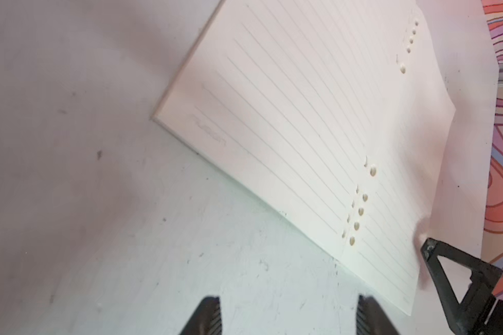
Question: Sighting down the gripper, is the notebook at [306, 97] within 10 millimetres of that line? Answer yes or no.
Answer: no

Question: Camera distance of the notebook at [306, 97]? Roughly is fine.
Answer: ~177 millimetres

